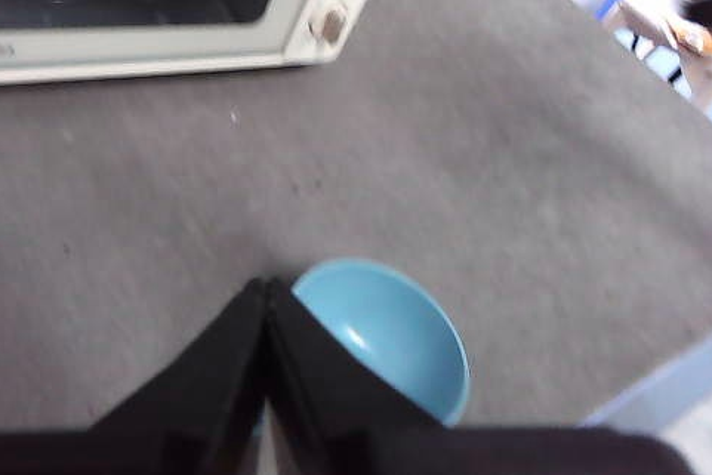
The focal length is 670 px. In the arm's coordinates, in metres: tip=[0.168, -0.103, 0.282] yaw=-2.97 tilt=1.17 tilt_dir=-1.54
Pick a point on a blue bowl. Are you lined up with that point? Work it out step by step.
Blue bowl: pixel (394, 327)
Going straight down, the gripper lands: below the picture
Error right in the picture ≈ 0.175 m
Error up in the picture ≈ 0.181 m
Picture right, in the arm's axes = (cos(yaw), sin(yaw)) = (cos(-2.97), sin(-2.97)) = (-0.985, -0.171)
Picture up, in the arm's axes = (-sin(yaw), cos(yaw)) = (0.171, -0.985)
Move = error right × picture right + error up × picture up = 0.175 × (-0.985, -0.171) + 0.181 × (0.171, -0.985) = (-0.141, -0.208) m
New position = tip + move = (0.168, -0.103) + (-0.141, -0.208) = (0.027, -0.311) m
Distance to move = √((-0.141)² + (-0.208)²) = 0.251 m
Lined up (within 0.02 m)? 0.251 ≥ 0.02, so no
